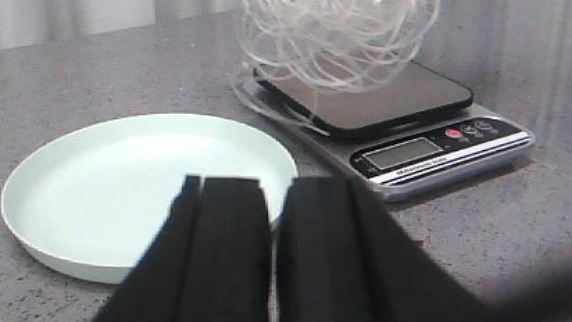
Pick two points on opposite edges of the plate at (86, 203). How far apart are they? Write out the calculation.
Real size ≈ 18.0 cm
Edges: (17, 238), (271, 137)
Size in the image = √((271 − 17)² + (238 − 137)²) = 273 px
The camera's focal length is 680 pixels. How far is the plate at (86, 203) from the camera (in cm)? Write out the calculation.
Distance from the camera = focal length × real size / size in the image = 680 × 18.0 / 273 = 44.8 cm
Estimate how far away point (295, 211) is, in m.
0.102
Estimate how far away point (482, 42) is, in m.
0.741
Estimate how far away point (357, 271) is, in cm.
8.8
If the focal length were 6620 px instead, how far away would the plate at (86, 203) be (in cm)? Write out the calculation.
Distance from the camera = focal length × real size / size in the image = 6620 × 18.0 / 273 = 436.5 cm
